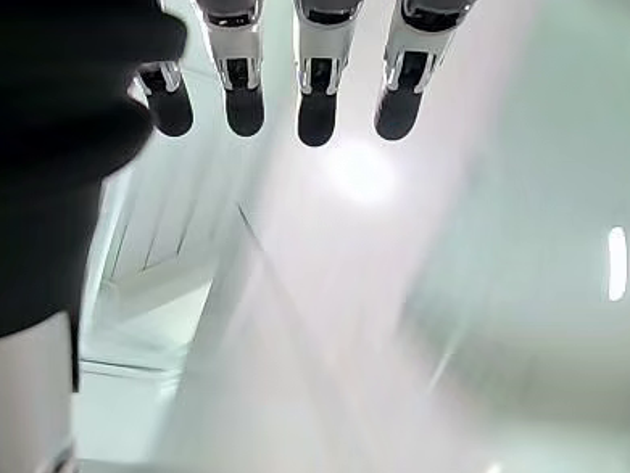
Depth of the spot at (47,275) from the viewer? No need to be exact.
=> 6 cm
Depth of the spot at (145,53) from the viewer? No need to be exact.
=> 6 cm
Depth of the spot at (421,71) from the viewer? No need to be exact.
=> 15 cm
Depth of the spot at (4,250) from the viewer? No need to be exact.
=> 6 cm
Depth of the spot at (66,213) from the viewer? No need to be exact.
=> 6 cm
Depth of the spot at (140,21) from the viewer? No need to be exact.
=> 6 cm
